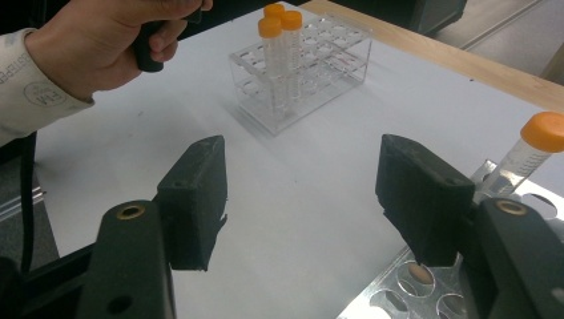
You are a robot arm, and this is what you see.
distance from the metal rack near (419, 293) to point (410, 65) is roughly 35.1 centimetres
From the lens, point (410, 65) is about 41.2 centimetres away.
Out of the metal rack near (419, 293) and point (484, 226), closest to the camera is point (484, 226).
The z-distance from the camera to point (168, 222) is 7.3 centimetres.
